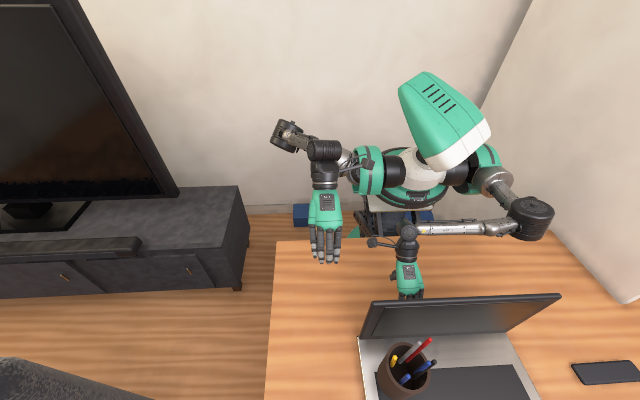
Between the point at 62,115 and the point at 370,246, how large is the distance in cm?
123.4

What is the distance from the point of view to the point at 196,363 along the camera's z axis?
52.10 inches

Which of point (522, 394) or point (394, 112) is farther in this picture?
point (394, 112)

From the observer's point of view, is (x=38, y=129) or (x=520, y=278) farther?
(x=38, y=129)

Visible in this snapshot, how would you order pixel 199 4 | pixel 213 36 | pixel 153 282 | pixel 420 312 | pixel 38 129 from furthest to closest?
pixel 153 282, pixel 213 36, pixel 199 4, pixel 38 129, pixel 420 312

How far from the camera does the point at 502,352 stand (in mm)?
707

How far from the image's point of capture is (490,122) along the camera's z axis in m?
1.377

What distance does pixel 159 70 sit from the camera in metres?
1.297

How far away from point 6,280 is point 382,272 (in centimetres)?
188.8

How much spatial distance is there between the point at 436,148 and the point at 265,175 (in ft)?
4.497

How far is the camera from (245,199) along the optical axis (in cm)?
198.8

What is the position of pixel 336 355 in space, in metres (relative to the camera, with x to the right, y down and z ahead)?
(0.048, 0.452, 0.714)

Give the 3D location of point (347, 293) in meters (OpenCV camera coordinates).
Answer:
(0.095, 0.322, 0.846)

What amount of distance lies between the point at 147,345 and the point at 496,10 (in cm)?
254.0

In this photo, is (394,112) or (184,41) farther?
(394,112)

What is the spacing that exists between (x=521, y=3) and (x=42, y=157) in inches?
90.59

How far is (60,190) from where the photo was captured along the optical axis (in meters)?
1.182

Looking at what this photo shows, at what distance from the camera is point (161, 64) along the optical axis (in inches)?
50.33

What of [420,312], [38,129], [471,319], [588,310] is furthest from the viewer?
[38,129]

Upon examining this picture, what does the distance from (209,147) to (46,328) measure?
141.8 cm

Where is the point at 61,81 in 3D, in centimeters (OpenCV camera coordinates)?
(-89.7, -41.1, 85.2)

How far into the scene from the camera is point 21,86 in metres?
0.855

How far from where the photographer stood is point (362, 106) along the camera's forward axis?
150.1 centimetres
